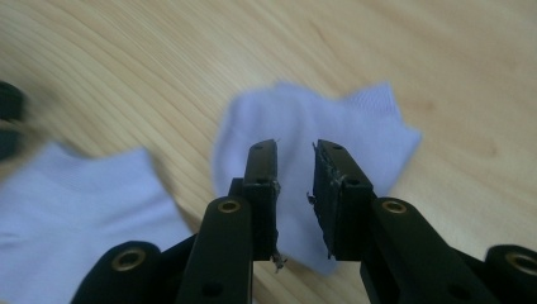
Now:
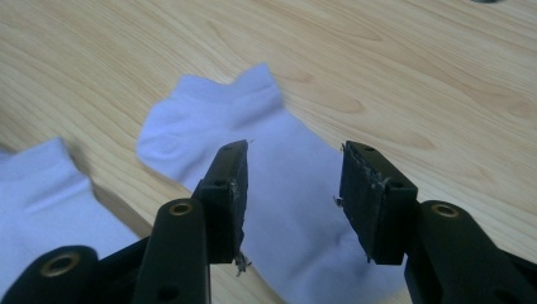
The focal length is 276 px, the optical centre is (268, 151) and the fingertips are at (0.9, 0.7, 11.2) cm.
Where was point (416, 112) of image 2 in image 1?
out of view
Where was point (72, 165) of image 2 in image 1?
[156, 180]
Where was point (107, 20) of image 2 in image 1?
[191, 5]
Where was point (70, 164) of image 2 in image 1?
[154, 179]
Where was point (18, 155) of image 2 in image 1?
[95, 161]
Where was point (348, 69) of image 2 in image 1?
[476, 100]
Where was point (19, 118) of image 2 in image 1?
[92, 115]
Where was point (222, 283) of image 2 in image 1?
out of view
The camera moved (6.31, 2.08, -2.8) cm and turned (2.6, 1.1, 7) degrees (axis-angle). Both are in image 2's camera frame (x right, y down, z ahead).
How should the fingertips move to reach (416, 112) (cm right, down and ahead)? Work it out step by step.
Same point in image 1: out of view, so can't triangulate
Estimated depth ≈ 18.7 cm
Right of the camera = (x - centre x) * depth / focal length = (416 - 268) * 18.7 / 276 = 10.0 cm
Down from the camera = (y - centre y) * depth / focal length = (112 - 151) * 18.7 / 276 = -2.6 cm
Offset = (right, down, depth) - fingertips = (10.0, -2.6, 18.7) - (0.9, 0.7, 11.2) = (9.1, -3.3, 7.5) cm
Is that point where the fingertips would close? no
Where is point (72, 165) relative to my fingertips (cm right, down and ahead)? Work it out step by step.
Same point in image 1: (156, 180)
Lens distortion: small
With the camera's turn undone = (156, 180) rotated by (-2.6, -1.1, -7) degrees = (154, 207)
Parallax in x = 154 - 72 = 82 px
Pixels from centre = 154 - 268 = -114 px
Depth = (focal length * move right - pixels from centre * move ahead) / parallax = (276 * 6.31 - (-114) * (-2.8)) / 82 = (1741.56 - 319.2) / 82 = 1422.36 / 82 = 17.3 cm
Right of the camera = (x - centre x) * depth / focal length = (72 - 268) * 17.3 / 276 = -12.3 cm
Down from the camera = (y - centre y) * depth / focal length = (165 - 151) * 17.3 / 276 = 0.9 cm
Offset = (right, down, depth) - fingertips = (-12.3, 0.9, 17.3) - (0.9, 0.7, 11.2) = (-13.2, 0.2, 6.1) cm
Is that point where the fingertips would close? no
